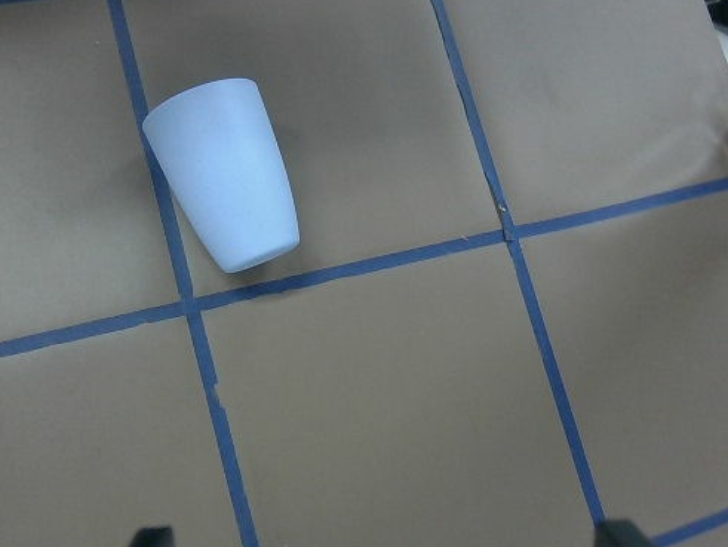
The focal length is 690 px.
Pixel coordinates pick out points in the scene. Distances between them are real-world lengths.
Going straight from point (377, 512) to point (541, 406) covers 14.0 centimeters.
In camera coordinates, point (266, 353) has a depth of 45.8 centimeters.
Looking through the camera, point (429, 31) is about 53.7 centimeters away.
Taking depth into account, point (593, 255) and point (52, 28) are 42.2 centimeters apart.
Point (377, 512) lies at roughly 45.3 centimeters from the camera.
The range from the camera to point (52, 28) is 47.0 centimeters.
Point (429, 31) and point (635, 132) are 18.2 centimeters apart.
